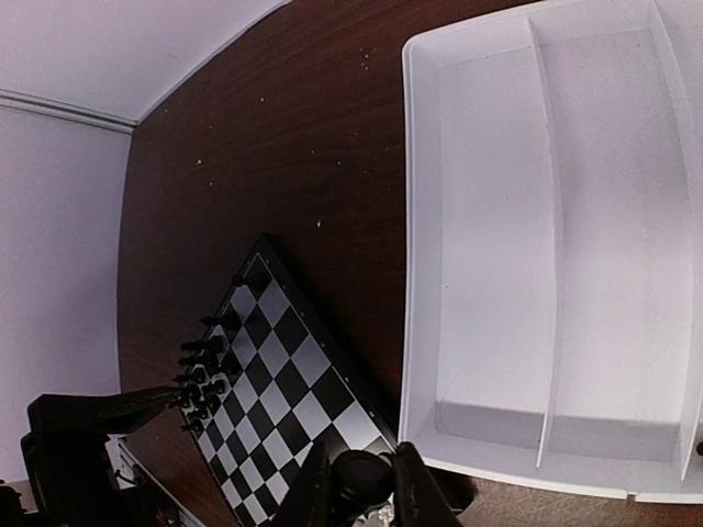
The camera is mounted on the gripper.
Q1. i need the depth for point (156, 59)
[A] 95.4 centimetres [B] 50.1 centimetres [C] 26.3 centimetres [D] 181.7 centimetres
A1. B

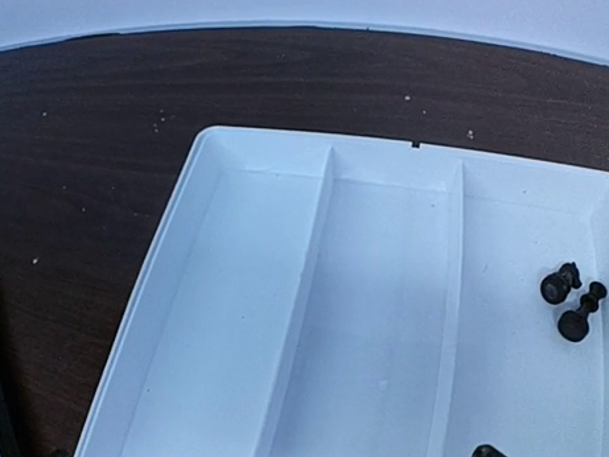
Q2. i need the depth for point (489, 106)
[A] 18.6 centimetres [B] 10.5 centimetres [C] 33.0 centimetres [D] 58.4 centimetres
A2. C

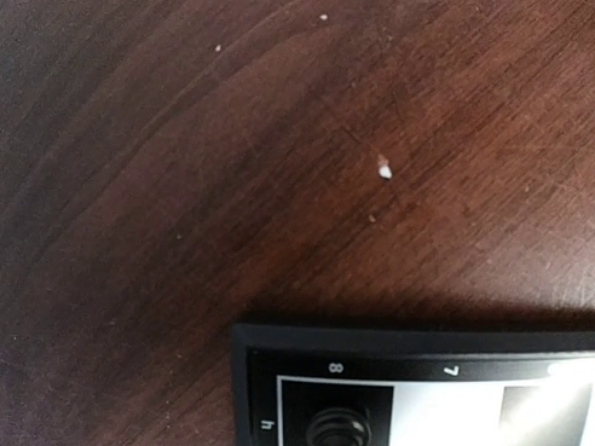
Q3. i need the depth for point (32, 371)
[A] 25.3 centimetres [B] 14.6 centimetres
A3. B

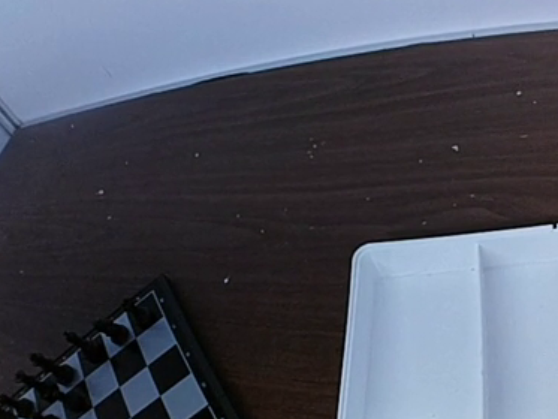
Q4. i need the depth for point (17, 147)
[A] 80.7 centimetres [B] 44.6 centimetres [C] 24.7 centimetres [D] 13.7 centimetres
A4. A

